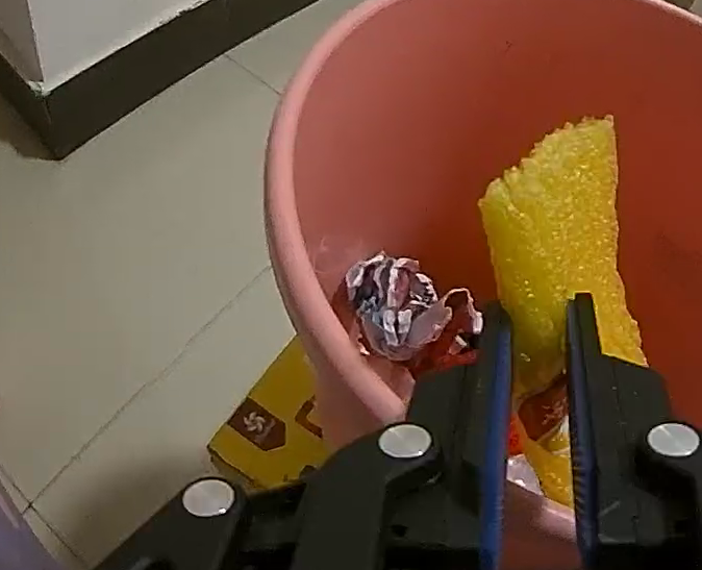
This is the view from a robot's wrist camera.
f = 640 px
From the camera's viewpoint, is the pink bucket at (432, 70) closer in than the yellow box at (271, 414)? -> Yes.
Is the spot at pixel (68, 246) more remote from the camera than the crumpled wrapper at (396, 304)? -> Yes.
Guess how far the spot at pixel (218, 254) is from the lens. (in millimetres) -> It's roughly 748 millimetres from the lens.
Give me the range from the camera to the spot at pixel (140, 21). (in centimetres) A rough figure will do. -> I'd say 75 centimetres.
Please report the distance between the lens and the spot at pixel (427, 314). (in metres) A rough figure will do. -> It's 0.30 metres away.
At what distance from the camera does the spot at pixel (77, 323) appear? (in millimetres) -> 682 millimetres.
